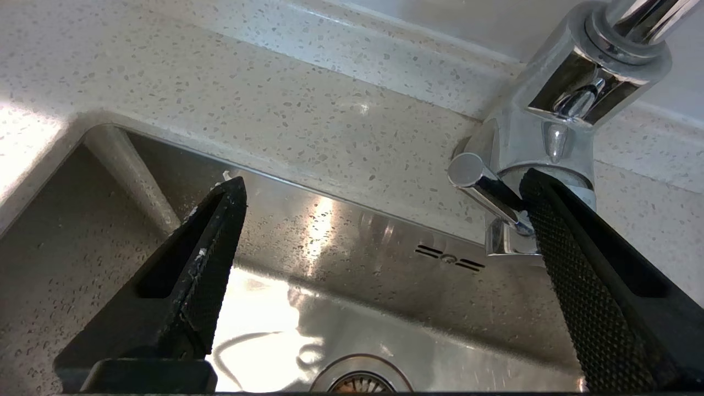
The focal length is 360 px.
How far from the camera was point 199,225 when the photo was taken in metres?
0.093

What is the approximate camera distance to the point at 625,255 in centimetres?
8.2

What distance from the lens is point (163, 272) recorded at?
0.260 ft

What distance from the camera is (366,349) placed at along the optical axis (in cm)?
39.9

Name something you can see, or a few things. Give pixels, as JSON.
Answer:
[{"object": "thin side lever", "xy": [484, 189]}]

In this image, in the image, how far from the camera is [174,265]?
0.267 ft

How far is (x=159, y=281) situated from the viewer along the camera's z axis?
3.03 inches

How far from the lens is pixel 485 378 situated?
40.0 cm

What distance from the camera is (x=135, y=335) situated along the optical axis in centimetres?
6.4
